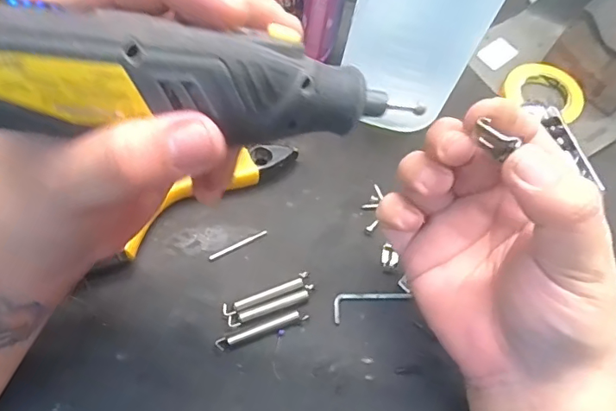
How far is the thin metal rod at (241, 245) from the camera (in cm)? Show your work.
Opposite edges: (209, 259), (267, 231)
Physical size ≈ 4.6 cm
Apparent size = √((267 − 209)² + (259 − 231)²) = 64 px
Focal length ≈ 480 px
Depth = focal length × physical size ÷ apparent size = 480 × 4.6 ÷ 64 = 34.5 cm
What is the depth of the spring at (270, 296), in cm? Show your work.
Opposite edges: (222, 312), (308, 278)
Physical size ≈ 6.3 cm
Apparent size = √((308 − 222)² + (312 − 278)²) = 92 px
Depth = focal length × physical size ÷ apparent size = 480 × 6.3 ÷ 92 = 32.9 cm
